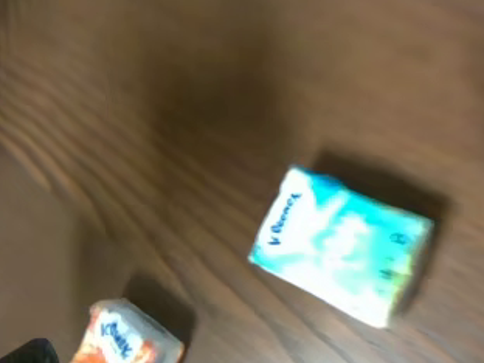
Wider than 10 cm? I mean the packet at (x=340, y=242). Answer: no
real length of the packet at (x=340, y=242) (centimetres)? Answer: about 7.2 cm
